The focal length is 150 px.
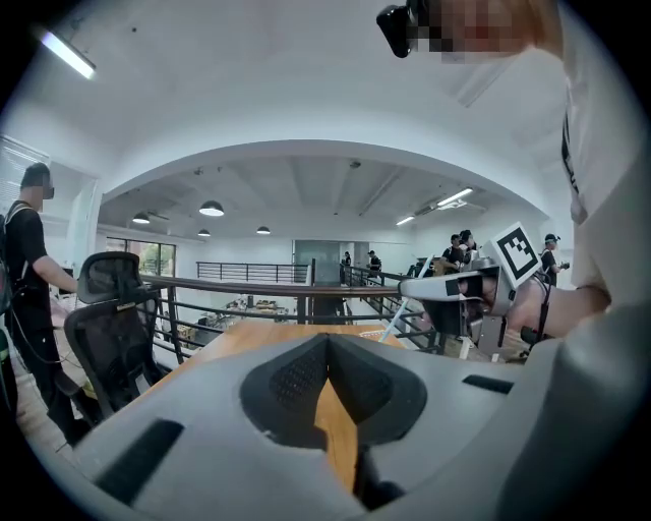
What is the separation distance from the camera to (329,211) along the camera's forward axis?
6.613m

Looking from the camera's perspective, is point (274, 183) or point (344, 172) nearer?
point (344, 172)

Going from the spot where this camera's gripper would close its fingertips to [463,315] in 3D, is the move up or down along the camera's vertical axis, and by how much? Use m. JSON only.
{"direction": "down", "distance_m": 0.026}

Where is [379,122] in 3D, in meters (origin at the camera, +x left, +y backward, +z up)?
(-0.482, -1.067, 1.230)

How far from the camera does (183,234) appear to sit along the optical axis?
4.730 meters

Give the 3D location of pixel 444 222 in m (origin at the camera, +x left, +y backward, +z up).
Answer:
(-4.509, -4.961, 1.415)

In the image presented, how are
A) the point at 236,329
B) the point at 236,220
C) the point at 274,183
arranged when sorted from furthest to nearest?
the point at 236,220 → the point at 274,183 → the point at 236,329

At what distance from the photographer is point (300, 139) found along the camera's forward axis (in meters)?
1.054

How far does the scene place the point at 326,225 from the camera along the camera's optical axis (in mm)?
6632

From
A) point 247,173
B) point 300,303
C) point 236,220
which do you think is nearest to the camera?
point 300,303

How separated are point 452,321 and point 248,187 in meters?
5.637

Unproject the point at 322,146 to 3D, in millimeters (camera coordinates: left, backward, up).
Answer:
(28, -1127, 959)

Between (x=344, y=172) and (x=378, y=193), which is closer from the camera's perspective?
(x=344, y=172)

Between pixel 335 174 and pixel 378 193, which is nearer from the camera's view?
pixel 335 174

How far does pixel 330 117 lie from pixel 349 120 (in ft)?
0.558

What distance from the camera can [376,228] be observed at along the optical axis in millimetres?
6583

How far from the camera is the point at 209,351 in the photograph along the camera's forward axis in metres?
0.556

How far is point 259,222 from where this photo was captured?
6.547m

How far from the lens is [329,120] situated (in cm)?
105.4

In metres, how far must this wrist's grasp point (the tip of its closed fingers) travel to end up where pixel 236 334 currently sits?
0.934

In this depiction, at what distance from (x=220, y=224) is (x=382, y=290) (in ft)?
25.757

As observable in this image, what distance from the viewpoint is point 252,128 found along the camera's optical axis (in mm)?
1039

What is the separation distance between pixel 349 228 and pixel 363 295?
5.802 metres

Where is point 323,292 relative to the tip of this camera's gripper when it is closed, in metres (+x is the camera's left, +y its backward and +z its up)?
(0.025, -1.000, -0.192)

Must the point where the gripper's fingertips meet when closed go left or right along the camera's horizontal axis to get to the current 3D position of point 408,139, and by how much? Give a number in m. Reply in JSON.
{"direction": "right", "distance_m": 0.732}

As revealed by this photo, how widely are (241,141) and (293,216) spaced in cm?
567.5

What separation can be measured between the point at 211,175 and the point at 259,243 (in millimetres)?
3714
